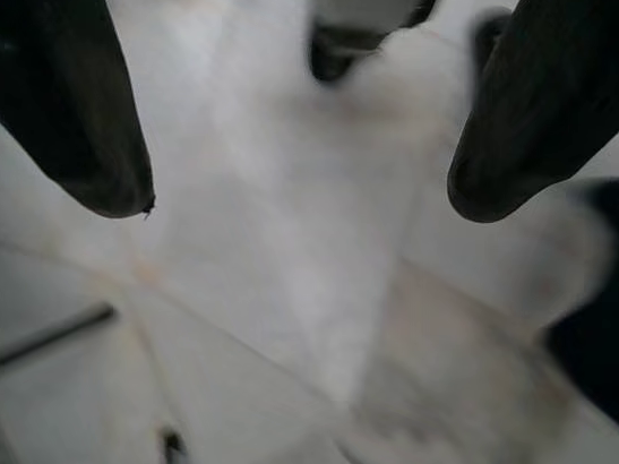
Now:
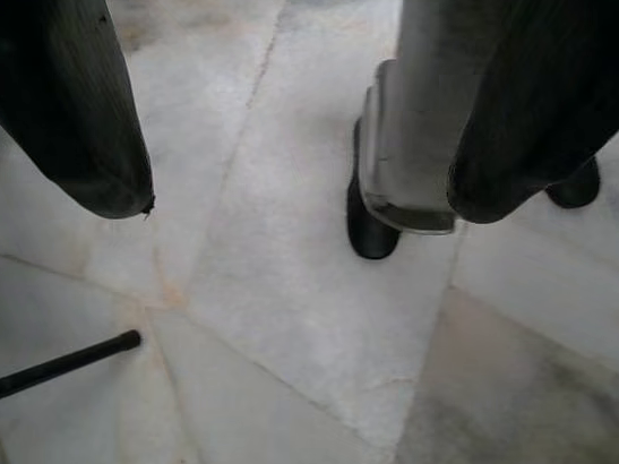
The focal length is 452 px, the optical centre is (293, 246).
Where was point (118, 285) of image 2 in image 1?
[91, 263]
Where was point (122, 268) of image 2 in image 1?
[94, 247]
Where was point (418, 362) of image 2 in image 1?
[370, 328]
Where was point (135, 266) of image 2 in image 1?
[106, 245]
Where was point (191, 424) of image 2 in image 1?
[168, 387]
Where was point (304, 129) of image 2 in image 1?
[264, 109]
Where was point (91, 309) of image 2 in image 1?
[67, 286]
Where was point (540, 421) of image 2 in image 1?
[475, 375]
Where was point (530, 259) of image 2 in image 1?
[474, 234]
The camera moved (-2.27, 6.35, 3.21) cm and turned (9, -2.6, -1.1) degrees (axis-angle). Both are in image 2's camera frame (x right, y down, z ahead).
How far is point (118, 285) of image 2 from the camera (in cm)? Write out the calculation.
In image 1: (91, 263)
Lens distortion: small
With the camera's turn undone = (91, 263) rotated by (-9, 2.6, 1.1) degrees = (111, 330)
Shift in y = 330 − 285 = 45 px
Pixels from centre = 330 − 246 = 84 px
Depth = (focal length × move down − pixels from centre × move ahead) ÷ shift = (452 × 6.35 − 84 × 3.21) ÷ 45 = (2870.2 − 269.64) ÷ 45 = 2600.56 ÷ 45 = 57.8 cm
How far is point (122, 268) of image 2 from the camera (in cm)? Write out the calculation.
In image 1: (94, 247)
Lens distortion: small
With the camera's turn undone = (94, 247) rotated by (-9, 2.6, 1.1) degrees = (115, 314)
Shift in y = 314 − 268 = 46 px
Pixels from centre = 314 − 246 = 68 px
Depth = (focal length × move down − pixels from centre × move ahead) ÷ shift = (452 × 6.35 − 68 × 3.21) ÷ 46 = (2870.2 − 218.28) ÷ 46 = 2651.92 ÷ 46 = 57.7 cm
